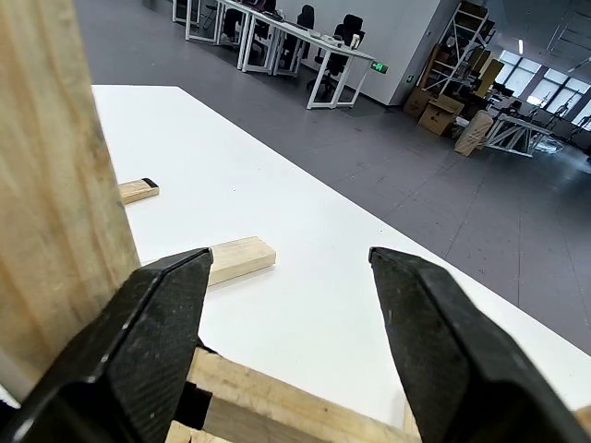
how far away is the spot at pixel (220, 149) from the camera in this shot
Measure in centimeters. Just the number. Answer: 44.6
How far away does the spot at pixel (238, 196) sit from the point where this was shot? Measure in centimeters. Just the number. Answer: 37.0
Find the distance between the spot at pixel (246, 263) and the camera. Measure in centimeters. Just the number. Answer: 26.3
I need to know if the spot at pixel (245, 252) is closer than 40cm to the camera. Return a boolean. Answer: true
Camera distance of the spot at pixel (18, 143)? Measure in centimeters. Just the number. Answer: 5.3
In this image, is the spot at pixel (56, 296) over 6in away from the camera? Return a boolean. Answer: false
